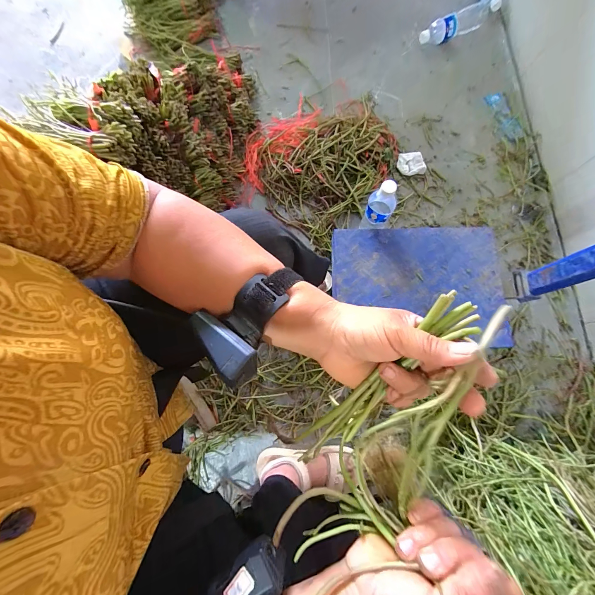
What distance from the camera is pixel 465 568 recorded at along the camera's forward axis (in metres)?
0.177

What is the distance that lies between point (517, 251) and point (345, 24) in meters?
0.984

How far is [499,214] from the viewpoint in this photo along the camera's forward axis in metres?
0.832

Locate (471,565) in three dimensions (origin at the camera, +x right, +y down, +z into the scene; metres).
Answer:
(0.110, 0.170, 0.176)

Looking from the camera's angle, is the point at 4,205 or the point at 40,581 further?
the point at 4,205

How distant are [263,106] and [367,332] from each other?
975 mm

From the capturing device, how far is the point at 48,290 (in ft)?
0.544

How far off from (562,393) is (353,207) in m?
0.734

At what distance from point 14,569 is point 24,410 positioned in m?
0.068

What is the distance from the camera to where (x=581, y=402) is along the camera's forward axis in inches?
27.65

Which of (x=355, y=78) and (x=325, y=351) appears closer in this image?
(x=325, y=351)

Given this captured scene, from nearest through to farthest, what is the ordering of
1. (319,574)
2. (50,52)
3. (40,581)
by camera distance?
(40,581) → (319,574) → (50,52)

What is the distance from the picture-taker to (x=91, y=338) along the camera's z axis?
0.584ft

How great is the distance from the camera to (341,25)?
0.991 metres

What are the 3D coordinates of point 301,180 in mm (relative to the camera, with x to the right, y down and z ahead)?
(10, -344, 817)

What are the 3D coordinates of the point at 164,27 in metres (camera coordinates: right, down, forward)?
(-0.449, -0.912, 0.940)

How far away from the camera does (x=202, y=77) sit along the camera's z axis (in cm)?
72.5

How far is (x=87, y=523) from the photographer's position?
15.3cm

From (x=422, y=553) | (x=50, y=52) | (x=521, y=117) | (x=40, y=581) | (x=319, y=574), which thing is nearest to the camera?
(x=40, y=581)

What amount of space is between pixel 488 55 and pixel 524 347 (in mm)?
1033

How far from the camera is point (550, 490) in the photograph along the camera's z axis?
51.9cm

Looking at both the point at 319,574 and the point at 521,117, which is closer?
the point at 319,574

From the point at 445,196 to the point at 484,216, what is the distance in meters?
0.131
